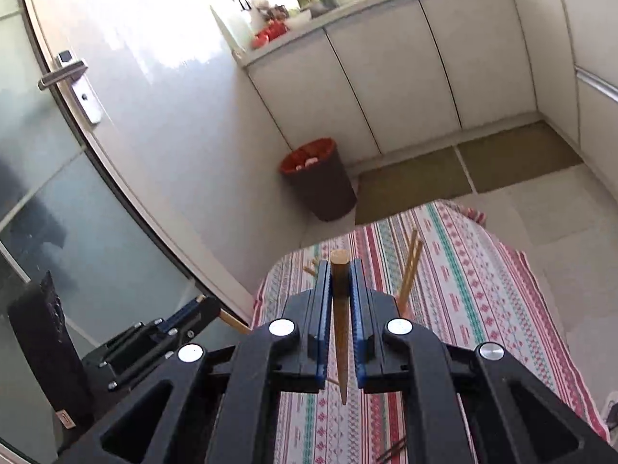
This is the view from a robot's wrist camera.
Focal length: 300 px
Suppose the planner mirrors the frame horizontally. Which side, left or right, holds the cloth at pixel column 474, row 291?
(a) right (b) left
b
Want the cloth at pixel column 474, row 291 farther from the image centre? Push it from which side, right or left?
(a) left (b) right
a
